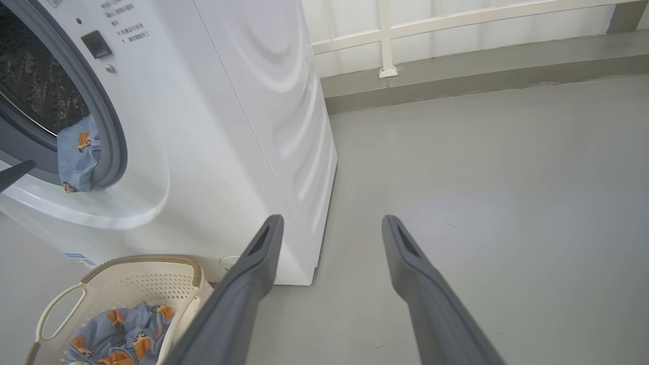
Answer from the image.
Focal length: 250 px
For point (109, 333) and point (98, 250), which is farther from the camera?
=> Point (98, 250)
Which is nearer in depth, point (551, 337) or point (495, 123)?
=> Point (551, 337)
depth check: point (420, 157) vs point (505, 168), which is farther
=> Point (420, 157)
